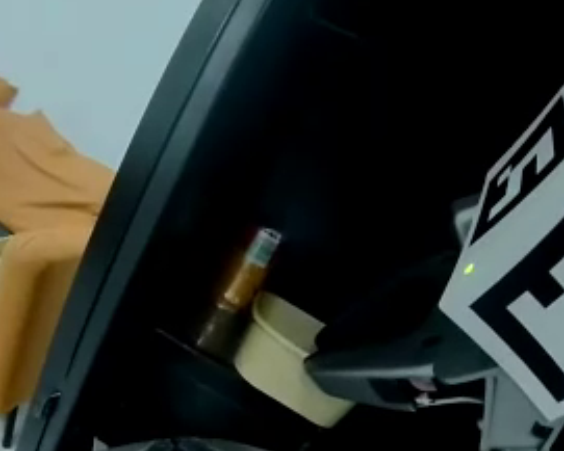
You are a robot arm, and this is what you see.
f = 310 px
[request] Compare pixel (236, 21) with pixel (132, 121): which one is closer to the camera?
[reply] pixel (236, 21)
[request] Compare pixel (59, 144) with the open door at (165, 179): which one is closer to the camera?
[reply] the open door at (165, 179)
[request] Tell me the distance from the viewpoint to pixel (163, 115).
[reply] about 6.3 inches
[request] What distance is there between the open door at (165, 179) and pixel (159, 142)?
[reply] about 0.8 inches
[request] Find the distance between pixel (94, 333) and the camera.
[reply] about 6.1 inches
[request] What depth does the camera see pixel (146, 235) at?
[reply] about 6.3 inches
